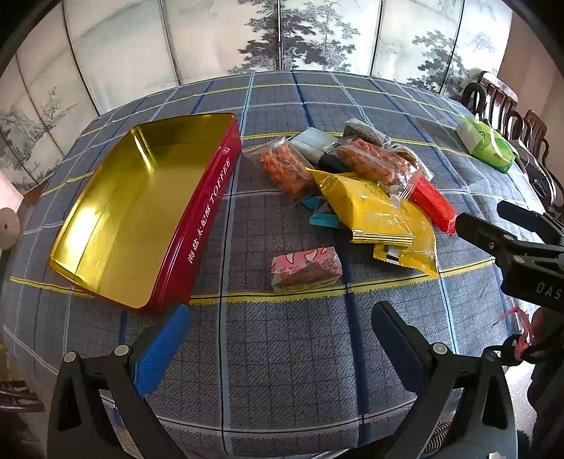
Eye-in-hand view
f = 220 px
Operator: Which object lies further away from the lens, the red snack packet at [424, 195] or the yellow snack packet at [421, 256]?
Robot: Comparing how far the red snack packet at [424, 195] and the yellow snack packet at [421, 256] are from the camera, the farther is the red snack packet.
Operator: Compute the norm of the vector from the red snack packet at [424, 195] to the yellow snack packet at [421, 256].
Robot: Measured point to point, the red snack packet at [424, 195] and the yellow snack packet at [421, 256] are 74 mm apart.
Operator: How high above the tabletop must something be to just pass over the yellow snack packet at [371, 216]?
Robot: The top of the yellow snack packet at [371, 216] is 49 mm above the tabletop.
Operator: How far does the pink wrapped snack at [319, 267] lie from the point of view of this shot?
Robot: Along the camera's viewing axis, the pink wrapped snack at [319, 267] is 147 mm out.
